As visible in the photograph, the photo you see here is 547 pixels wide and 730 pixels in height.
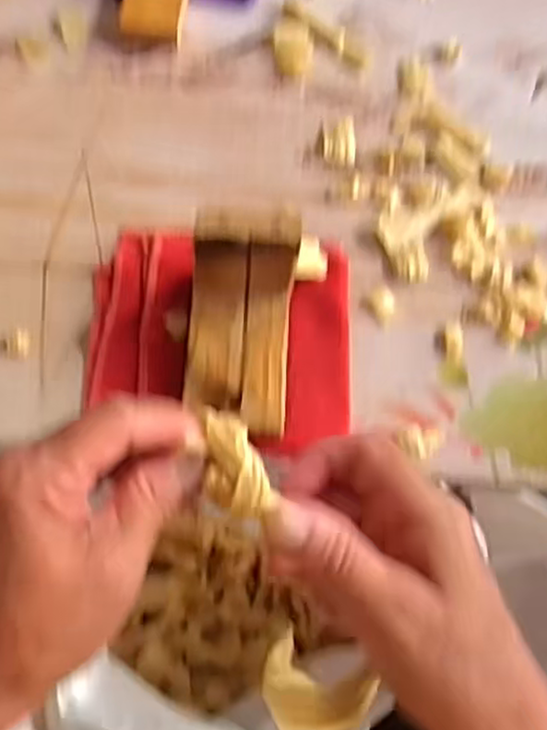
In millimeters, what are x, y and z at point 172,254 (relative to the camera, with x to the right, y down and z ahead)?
(-67, -73, 484)

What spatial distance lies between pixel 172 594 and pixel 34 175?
0.406 metres

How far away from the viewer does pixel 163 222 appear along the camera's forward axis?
50.7cm

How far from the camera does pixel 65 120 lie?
1.783 ft

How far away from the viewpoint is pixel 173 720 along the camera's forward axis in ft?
1.475

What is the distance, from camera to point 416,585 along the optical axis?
0.826 ft

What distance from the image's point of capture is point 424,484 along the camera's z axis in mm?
275

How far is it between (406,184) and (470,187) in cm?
4.5

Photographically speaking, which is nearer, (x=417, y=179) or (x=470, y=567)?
(x=470, y=567)

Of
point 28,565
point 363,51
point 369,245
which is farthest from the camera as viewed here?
point 363,51

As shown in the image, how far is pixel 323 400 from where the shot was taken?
0.455m

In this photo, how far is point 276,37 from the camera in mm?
585

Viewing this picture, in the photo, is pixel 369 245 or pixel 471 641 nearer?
pixel 471 641

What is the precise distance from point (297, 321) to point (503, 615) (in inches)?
9.67

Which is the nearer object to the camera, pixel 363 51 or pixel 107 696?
pixel 107 696

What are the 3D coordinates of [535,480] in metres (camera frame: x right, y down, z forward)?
(0.154, 0.068, 0.448)

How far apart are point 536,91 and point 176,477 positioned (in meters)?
0.473

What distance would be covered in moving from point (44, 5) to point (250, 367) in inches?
14.79

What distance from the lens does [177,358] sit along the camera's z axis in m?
0.456

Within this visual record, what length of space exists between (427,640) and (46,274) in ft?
1.131

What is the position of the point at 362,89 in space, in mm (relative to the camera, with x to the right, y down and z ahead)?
(68, -212, 575)

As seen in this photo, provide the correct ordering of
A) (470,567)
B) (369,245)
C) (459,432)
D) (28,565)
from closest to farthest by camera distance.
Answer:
(28,565), (470,567), (459,432), (369,245)

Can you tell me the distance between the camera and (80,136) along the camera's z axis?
21.16 inches
